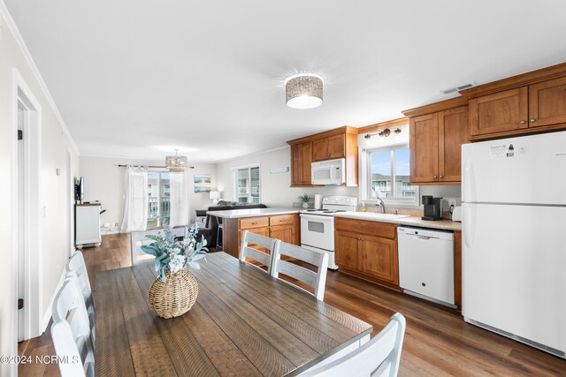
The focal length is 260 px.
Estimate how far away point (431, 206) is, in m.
3.16
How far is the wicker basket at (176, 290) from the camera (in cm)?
107.9
